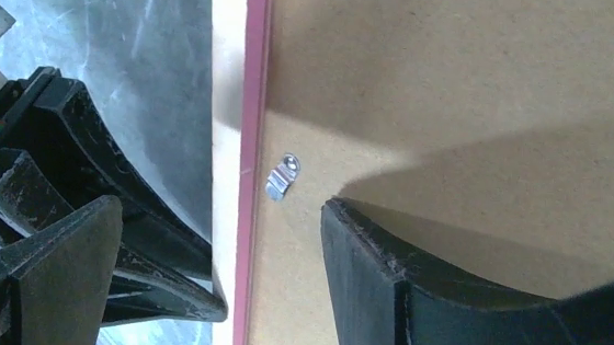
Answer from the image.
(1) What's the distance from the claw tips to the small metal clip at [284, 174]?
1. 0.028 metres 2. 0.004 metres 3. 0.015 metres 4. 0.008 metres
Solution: 1. 0.028 metres
